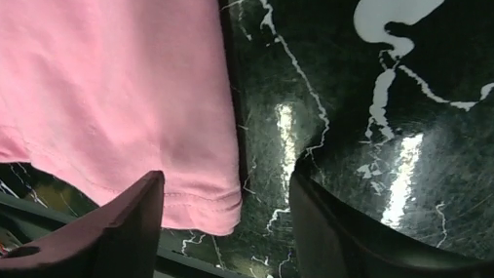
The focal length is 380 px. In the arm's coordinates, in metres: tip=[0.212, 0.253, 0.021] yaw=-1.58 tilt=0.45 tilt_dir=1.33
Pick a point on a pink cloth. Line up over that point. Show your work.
Pink cloth: at (68, 51)
Where the gripper would land: (230, 173)
Error right in the picture ~ -0.061 m
Error up in the picture ~ 0.043 m
Picture right, in the arm's axes = (cos(yaw), sin(yaw)) = (cos(-1.58), sin(-1.58)) = (-0.009, -1.000)
Picture up, in the arm's axes = (-sin(yaw), cos(yaw)) = (1.000, -0.009)
Move = error right * picture right + error up * picture up = -0.061 * (-0.009, -1.000) + 0.043 * (1.000, -0.009) = (0.044, 0.061) m
Goal = tip + move = (0.212, 0.253) + (0.044, 0.061) = (0.256, 0.314) m
Length of the move = sqrt(0.044**2 + 0.061**2) = 0.075 m
Lined up already (within 0.02 m)? 0.075 >= 0.02, so no
